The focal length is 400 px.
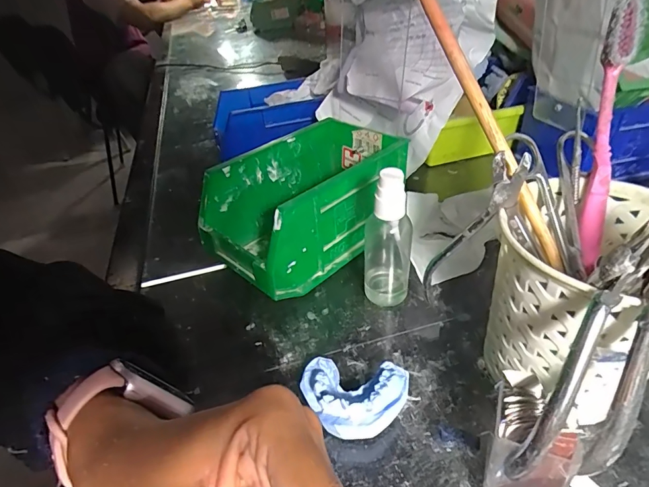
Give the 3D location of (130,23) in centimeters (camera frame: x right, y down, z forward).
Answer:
(-93.1, -105.7, 190.3)

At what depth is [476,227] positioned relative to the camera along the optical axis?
0.229 metres

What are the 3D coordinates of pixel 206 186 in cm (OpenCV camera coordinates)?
(-9.8, -4.8, 33.1)

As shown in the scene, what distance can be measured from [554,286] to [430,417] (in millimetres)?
111

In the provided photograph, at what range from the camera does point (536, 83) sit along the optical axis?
1.430 ft

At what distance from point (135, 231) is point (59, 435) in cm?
29.2

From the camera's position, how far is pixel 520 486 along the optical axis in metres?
0.186

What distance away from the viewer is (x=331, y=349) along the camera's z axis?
11.17 inches

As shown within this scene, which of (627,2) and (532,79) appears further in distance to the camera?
(532,79)

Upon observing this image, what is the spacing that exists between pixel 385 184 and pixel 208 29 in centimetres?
220.3

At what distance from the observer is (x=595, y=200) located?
8.94 inches

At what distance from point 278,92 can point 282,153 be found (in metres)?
0.181

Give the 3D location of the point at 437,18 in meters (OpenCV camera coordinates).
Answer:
(0.062, -0.124, 0.219)

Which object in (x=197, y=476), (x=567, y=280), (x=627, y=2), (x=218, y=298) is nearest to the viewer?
(x=197, y=476)

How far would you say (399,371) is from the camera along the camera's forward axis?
243 mm

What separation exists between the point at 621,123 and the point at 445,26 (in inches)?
10.88

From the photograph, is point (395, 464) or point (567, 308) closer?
point (567, 308)

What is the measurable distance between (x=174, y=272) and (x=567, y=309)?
0.305 m

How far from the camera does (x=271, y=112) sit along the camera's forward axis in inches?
17.89

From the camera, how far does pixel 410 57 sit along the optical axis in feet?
1.173

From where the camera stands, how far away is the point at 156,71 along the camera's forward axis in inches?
41.63

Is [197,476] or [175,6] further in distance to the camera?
[175,6]

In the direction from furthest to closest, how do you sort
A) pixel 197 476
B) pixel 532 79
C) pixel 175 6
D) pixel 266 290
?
pixel 175 6, pixel 532 79, pixel 266 290, pixel 197 476
